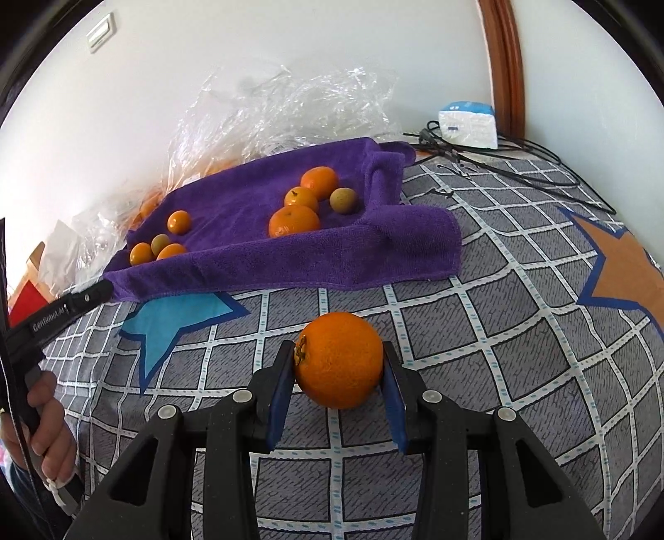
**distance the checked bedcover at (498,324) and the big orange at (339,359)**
9.2 cm

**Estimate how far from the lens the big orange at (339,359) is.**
9.3 cm

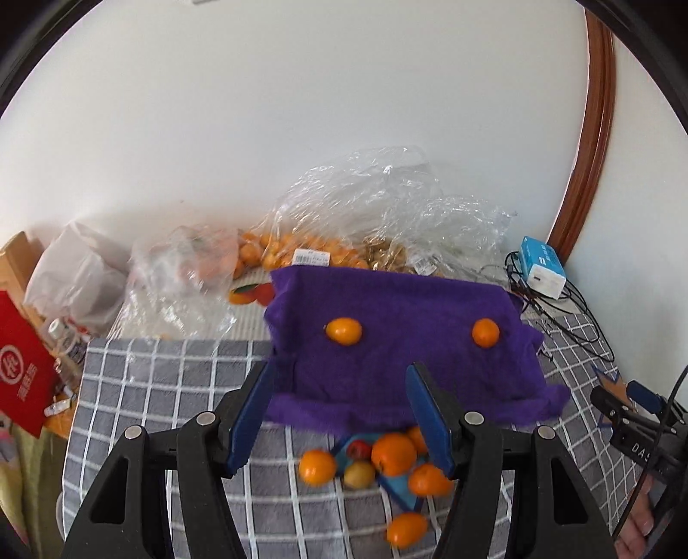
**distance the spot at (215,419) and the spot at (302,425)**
18.2 cm

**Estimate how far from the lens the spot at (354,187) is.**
39.3 cm

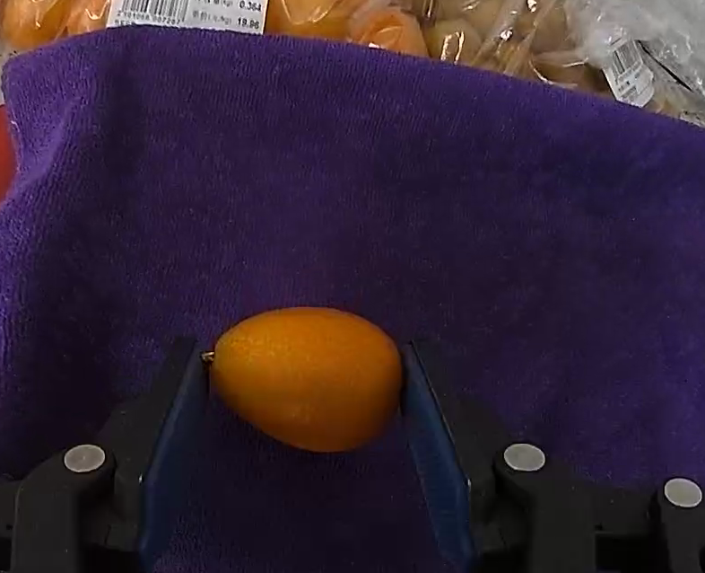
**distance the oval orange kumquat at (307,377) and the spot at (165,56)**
9.8 cm

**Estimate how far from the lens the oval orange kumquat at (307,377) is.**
10.7 cm

